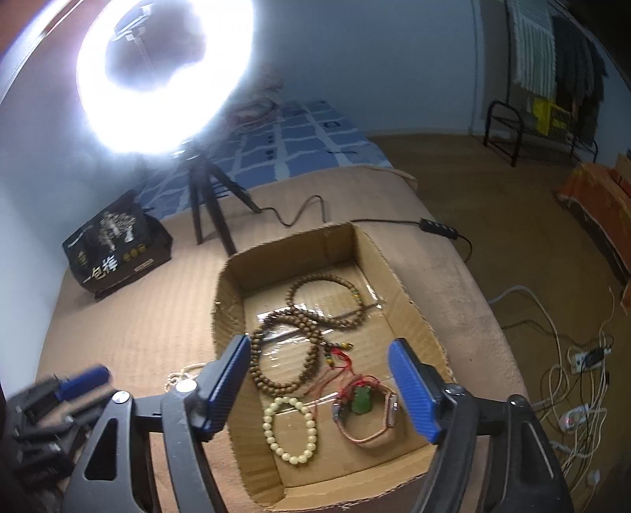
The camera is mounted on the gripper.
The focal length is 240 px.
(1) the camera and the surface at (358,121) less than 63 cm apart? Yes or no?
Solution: no
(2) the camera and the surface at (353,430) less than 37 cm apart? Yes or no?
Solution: yes
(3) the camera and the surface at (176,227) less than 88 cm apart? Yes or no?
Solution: yes
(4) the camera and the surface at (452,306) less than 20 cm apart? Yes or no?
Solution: no
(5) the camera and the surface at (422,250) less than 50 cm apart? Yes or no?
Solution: yes
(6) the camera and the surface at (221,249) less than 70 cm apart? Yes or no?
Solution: yes
